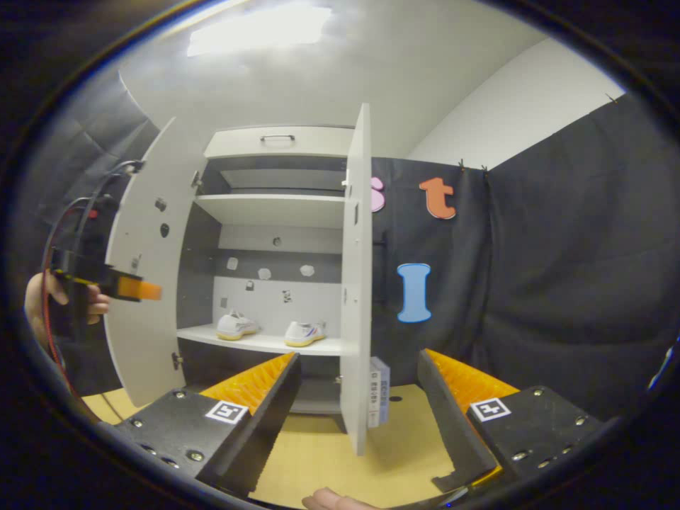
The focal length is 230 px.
[request] What depth does the camera see point x=284, y=125 at?
a. 99.8 centimeters
b. 62.5 centimeters
[reply] b
[request] What's the depth to point x=387, y=328?
a. 160.9 centimeters
b. 98.4 centimeters
[reply] b
[request] How far into the scene is point x=247, y=219, counting from the camera?
a. 78.4 centimeters
b. 161.8 centimeters
[reply] a
[request] What's the distance to point x=409, y=204 from the camera position?
a. 24.3 centimeters
b. 40.3 centimeters
c. 66.9 centimeters
d. 110.9 centimeters
[reply] d
[request] How much deeper does point x=479, y=213 sit in the image than point x=368, y=201?
a. 72.3 centimeters
b. 42.5 centimeters
[reply] a
